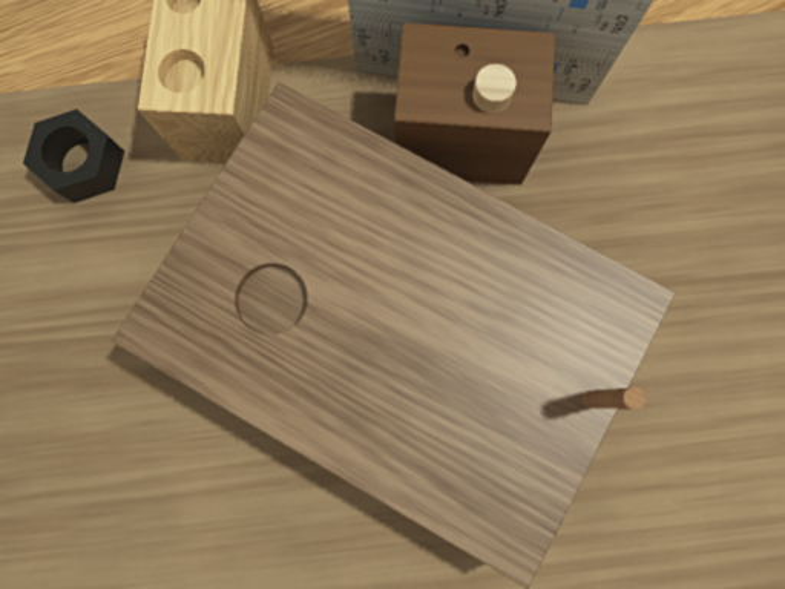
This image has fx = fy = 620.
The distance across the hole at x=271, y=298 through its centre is 3 cm.
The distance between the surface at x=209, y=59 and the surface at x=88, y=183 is 9 cm.
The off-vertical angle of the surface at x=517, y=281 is 90 degrees.
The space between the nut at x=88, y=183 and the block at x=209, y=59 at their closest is 3 cm.
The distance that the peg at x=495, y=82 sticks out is 1 cm.
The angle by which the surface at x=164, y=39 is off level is 0 degrees.
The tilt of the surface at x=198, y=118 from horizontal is 88 degrees.
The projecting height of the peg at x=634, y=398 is 5 cm.
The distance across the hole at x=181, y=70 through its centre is 2 cm.
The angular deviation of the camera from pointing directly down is 10 degrees.
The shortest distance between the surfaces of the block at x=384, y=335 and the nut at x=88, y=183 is 7 cm.
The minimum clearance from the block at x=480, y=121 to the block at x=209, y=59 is 7 cm.
